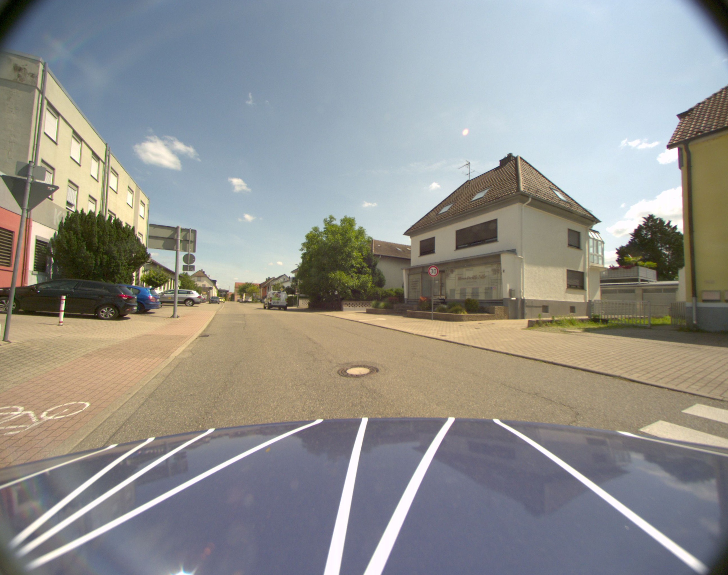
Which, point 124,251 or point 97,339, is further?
point 124,251

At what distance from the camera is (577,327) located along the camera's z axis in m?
11.1

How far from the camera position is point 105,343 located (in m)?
7.06

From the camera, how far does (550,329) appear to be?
1002cm

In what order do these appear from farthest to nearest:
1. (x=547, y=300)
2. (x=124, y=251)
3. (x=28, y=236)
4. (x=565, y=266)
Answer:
(x=565, y=266) → (x=547, y=300) → (x=124, y=251) → (x=28, y=236)

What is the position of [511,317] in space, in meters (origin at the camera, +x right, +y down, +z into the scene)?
(8.46, 1.55, 14.79)

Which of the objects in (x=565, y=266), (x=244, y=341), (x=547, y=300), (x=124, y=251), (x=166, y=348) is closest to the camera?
(x=166, y=348)

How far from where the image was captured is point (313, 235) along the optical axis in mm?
25711

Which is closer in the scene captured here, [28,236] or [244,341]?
[244,341]

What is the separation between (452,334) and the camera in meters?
9.69

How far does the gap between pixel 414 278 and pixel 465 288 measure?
18.0 feet

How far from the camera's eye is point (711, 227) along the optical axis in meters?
9.18

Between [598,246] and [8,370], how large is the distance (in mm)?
29565

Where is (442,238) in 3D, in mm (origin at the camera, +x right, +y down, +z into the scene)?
(6194, -4203, 20624)

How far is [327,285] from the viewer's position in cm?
2470

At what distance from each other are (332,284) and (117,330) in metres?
16.2

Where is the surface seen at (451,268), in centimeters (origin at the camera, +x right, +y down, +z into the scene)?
(637, -163, 1884)

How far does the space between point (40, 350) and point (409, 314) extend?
46.5 ft

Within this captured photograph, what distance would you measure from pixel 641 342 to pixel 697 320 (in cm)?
424

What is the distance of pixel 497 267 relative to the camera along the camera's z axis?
1565 centimetres

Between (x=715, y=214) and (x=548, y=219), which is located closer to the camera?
(x=715, y=214)

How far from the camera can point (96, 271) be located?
13.4 metres

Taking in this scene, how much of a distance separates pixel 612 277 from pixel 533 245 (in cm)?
2185
